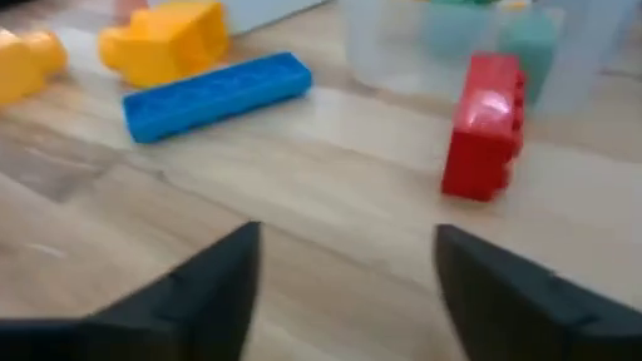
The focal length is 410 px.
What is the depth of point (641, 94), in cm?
21.1
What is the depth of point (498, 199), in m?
0.161
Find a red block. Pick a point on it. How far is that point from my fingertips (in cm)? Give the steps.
Where the fingertips would meet: pixel (352, 240), depth ≈ 10.9 cm
Red block: pixel (488, 118), depth ≈ 14.9 cm
Forward = object depth - fingertip depth = 14.9 - 10.9 = 4.0 cm
Right of the fingertips ≈ 5.4 cm
Down from the fingertips ≈ -3.8 cm
Distance = √(forward² + right² + down²) = √(4.0² + 5.4² + (-3.8)²) = 7.7 cm
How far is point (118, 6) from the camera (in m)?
0.362
